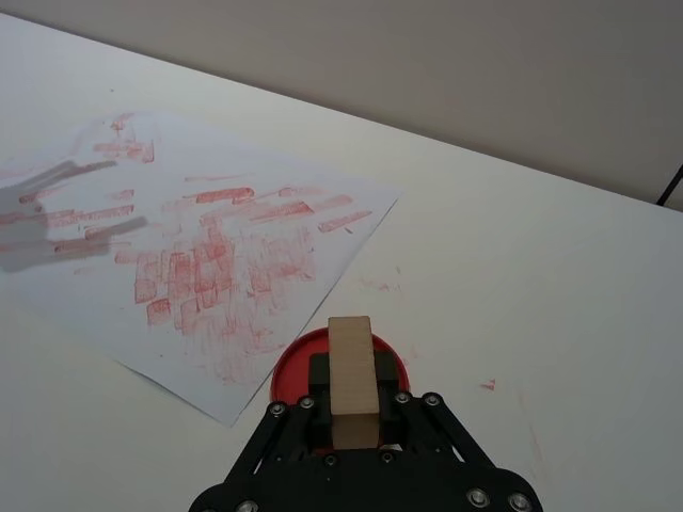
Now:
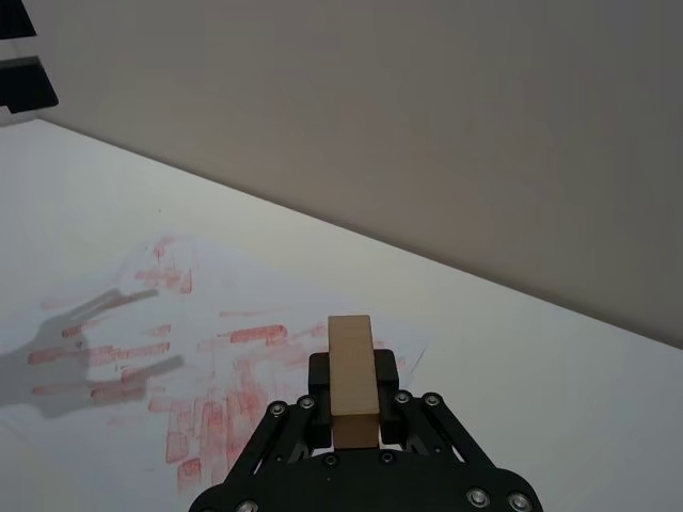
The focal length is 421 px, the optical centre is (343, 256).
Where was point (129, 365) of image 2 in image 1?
[92, 225]
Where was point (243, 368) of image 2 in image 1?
[210, 224]
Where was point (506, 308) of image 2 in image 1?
[475, 168]
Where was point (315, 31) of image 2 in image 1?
out of view
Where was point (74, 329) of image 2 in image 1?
[31, 196]
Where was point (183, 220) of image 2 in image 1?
[141, 97]
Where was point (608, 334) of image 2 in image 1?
[574, 187]
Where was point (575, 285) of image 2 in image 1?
[545, 144]
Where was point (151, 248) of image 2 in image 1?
[107, 123]
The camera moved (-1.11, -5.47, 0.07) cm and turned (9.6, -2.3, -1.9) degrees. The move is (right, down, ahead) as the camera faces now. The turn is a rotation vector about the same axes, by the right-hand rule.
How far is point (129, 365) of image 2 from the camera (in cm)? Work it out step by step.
Match in image 1: (92, 225)
Lens distortion: small
Corrected for the turn = (92, 225) rotated by (-9.6, 2.3, 1.9) degrees = (114, 288)
Shift in y = 288 - 365 = -77 px
Pixels from centre = 288 - 256 = 32 px
Depth = (focal length × move down - pixels from centre × move ahead) / shift = (421 × (-5.47) - 32 × 0.07) / (-77) = (-2302.87 - 2.24) / (-77) = -2305.11 / (-77) = 29.9 cm
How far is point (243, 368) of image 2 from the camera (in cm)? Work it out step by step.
Match in image 1: (210, 224)
Lens distortion: small
Corrected for the turn = (210, 224) rotated by (-9.6, 2.3, 1.9) degrees = (228, 291)
Shift in y = 291 - 368 = -77 px
Pixels from centre = 291 - 256 = 35 px
Depth = (focal length × move down - pixels from centre × move ahead) / shift = (421 × (-5.47) - 35 × 0.07) / (-77) = (-2302.87 - 2.45) / (-77) = -2305.32 / (-77) = 29.9 cm
